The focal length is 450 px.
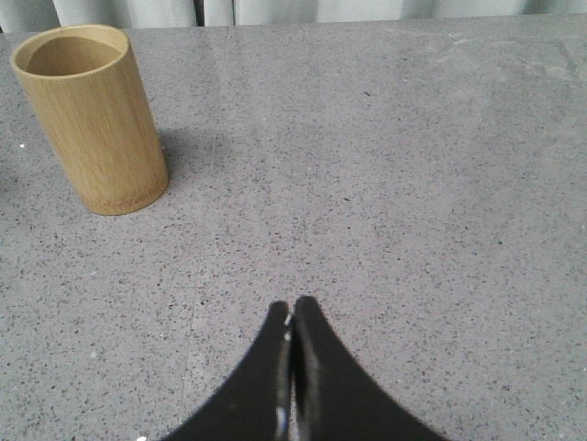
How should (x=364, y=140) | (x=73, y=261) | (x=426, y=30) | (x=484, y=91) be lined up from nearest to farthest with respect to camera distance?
(x=73, y=261) < (x=364, y=140) < (x=484, y=91) < (x=426, y=30)

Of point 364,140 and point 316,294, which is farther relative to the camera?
point 364,140

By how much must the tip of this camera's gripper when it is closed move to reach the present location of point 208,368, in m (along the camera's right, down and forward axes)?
(-0.055, 0.069, 0.172)

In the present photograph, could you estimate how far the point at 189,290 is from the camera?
329mm

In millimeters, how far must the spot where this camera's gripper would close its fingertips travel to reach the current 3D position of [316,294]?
212

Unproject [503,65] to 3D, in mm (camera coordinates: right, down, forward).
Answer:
(258, -174, 550)

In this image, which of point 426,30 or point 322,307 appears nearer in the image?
point 322,307

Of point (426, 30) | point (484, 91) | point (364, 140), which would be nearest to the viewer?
point (364, 140)

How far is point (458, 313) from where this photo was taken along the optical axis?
0.314 metres

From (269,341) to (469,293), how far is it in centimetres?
27.2

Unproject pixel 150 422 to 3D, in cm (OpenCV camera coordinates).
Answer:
(-8.2, 12.4, 26.7)

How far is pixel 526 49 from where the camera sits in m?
0.577

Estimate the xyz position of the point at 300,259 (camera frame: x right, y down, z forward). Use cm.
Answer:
(0.8, 3.8, 34.8)

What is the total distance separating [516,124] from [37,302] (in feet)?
1.515

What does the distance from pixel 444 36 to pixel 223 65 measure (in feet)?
0.970

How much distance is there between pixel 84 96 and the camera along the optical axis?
0.990 feet

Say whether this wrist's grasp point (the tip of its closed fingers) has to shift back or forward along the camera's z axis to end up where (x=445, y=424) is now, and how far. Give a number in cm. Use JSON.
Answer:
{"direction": "forward", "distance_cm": 14.7}

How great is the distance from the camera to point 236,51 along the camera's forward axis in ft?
1.916

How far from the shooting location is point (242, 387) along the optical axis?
75 mm

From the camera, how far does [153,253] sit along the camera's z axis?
0.354m

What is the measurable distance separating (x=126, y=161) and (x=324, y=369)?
0.308m

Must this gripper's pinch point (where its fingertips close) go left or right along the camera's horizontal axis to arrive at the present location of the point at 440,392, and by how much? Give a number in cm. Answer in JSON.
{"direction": "right", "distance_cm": 8.8}

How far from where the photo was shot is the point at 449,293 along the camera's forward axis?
1.066 feet

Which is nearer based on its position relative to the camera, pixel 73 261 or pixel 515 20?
pixel 73 261

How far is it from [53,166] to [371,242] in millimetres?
302

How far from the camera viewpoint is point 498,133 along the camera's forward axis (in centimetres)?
45.5

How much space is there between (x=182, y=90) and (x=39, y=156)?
167 millimetres
